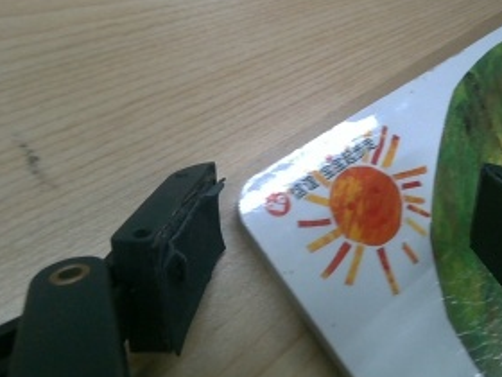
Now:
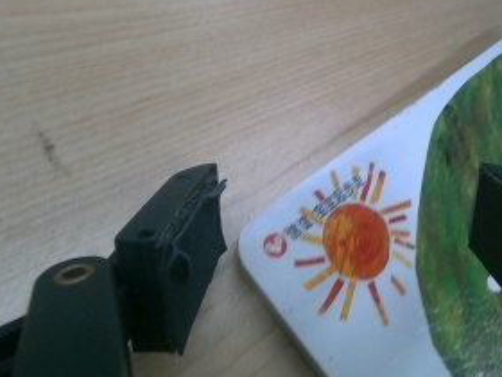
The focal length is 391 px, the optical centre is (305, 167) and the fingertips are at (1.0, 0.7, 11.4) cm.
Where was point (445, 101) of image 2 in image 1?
[466, 68]
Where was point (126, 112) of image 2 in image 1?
[116, 116]
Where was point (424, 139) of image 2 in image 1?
[442, 105]
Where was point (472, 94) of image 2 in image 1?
[495, 62]
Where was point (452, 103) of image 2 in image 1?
[474, 70]
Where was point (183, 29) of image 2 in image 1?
[174, 23]
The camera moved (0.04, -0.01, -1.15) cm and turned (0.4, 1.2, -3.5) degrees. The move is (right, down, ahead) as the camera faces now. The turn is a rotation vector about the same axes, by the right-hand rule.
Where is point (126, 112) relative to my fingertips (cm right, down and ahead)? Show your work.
Match in image 1: (116, 116)
Lens distortion: small
Without the rotation = (116, 116) rotated by (-0.4, -1.2, 3.5) degrees = (109, 106)
Disparity in x = 109 − 126 = -17 px
Pixels from centre = 109 − 305 = -196 px
Depth = (focal length × move right − pixels from centre × move ahead) ÷ disparity = (391 × 0.04 − (-196) × (-1.15)) ÷ (-17) = (15.64 − 225.4) ÷ (-17) = -209.76 ÷ (-17) = 12.3 cm
Right of the camera = (x − centre x) × depth ÷ focal length = (126 − 305) × 12.3 ÷ 391 = -5.6 cm
Down from the camera = (y − centre y) × depth ÷ focal length = (112 − 167) × 12.3 ÷ 391 = -1.7 cm
Offset = (right, down, depth) − fingertips = (-5.6, -1.7, 12.3) − (1.0, 0.7, 11.4) = (-6.6, -2.4, 0.9) cm
If I closed now, would that point be between the fingertips? no
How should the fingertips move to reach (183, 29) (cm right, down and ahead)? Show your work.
Match in image 1: (174, 23)
Lens distortion: small
Without the rotation = (174, 23) rotated by (-0.4, -1.2, 3.5) degrees = (174, 17)
Disparity in y = 17 − 29 = -12 px
Pixels from centre = 17 − 167 = -150 px
Depth = (focal length × move down − pixels from centre × move ahead) ÷ disparity = (391 × (-0.01) − (-150) × (-1.15)) ÷ (-12) = (-3.91 − 172.5) ÷ (-12) = -176.41 ÷ (-12) = 14.7 cm
Right of the camera = (x − centre x) × depth ÷ focal length = (183 − 305) × 14.7 ÷ 391 = -4.6 cm
Down from the camera = (y − centre y) × depth ÷ focal length = (29 − 167) × 14.7 ÷ 391 = -5.2 cm
Offset = (right, down, depth) − fingertips = (-4.6, -5.2, 14.7) − (1.0, 0.7, 11.4) = (-5.6, -5.9, 3.3) cm
If I closed now, would that point be between the fingertips? no
